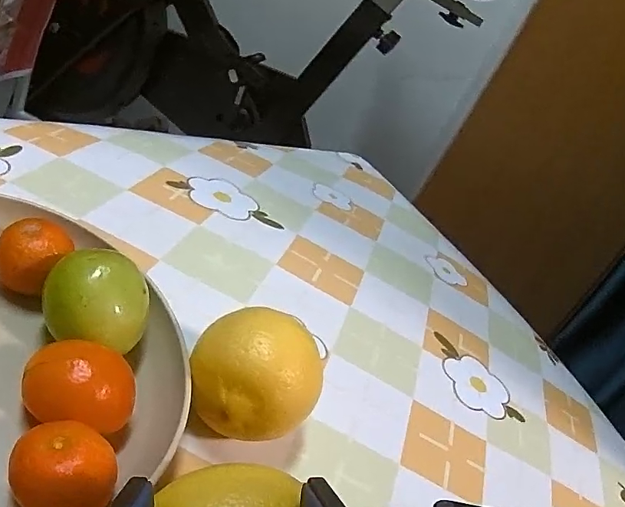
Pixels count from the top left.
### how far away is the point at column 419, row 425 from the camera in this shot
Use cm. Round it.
It's roughly 31 centimeters from the lens.

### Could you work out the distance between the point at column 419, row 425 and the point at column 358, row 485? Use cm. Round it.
Best guess: 7 centimeters.

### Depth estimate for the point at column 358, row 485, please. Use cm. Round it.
25 centimeters or so.

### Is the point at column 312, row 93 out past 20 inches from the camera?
Yep.

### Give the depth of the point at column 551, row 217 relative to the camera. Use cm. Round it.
I'd estimate 83 centimeters.

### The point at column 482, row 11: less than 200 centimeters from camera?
Yep.

